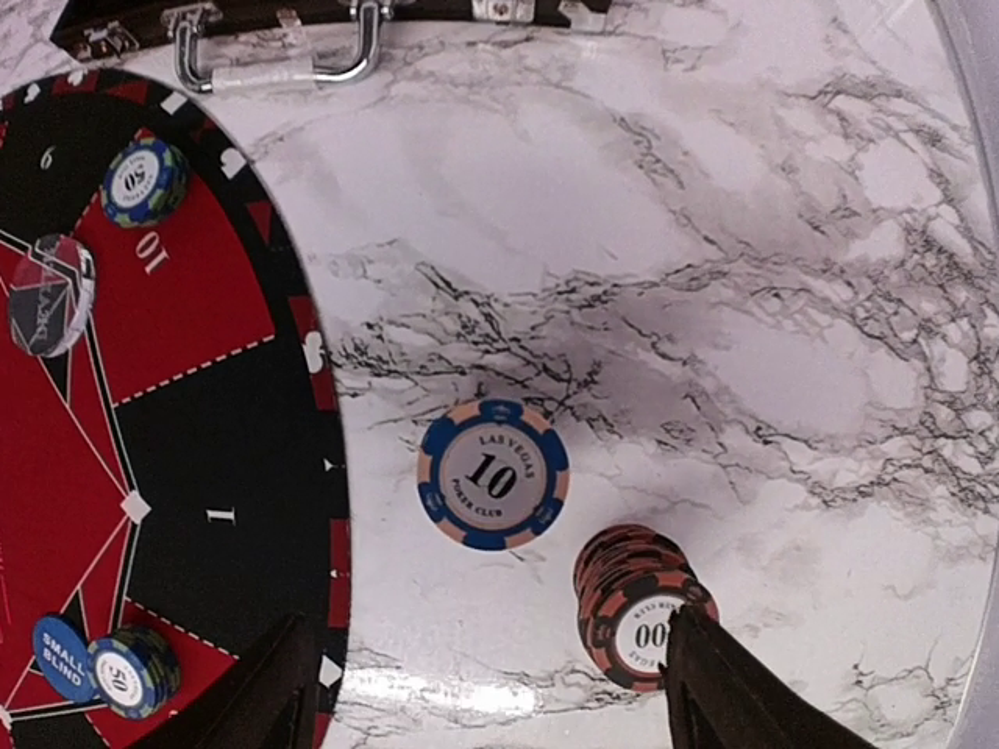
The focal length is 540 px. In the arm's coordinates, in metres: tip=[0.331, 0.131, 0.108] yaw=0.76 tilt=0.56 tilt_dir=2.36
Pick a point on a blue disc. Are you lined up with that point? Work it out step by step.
Blue disc: at (60, 654)
Going straight down, the gripper lands at: (495, 540)
Gap right in the picture ~ -0.219 m
Gap up in the picture ~ -0.076 m
Picture right, in the arm's axes = (cos(yaw), sin(yaw)) = (cos(0.76), sin(0.76)) = (0.725, 0.689)
Picture up, in the arm's axes = (-sin(yaw), cos(yaw)) = (-0.689, 0.725)
Move = gap right * picture right + gap up * picture up = -0.219 * (0.725, 0.689) + (-0.076) * (-0.689, 0.725) = (-0.106, -0.206) m
Goal = tip + move = (0.331, 0.131) + (-0.106, -0.206) = (0.225, -0.075) m
Distance to move = sqrt((-0.106)**2 + (-0.206)**2) = 0.232 m
Lined up (within 0.02 m)? 0.232 >= 0.02, so no
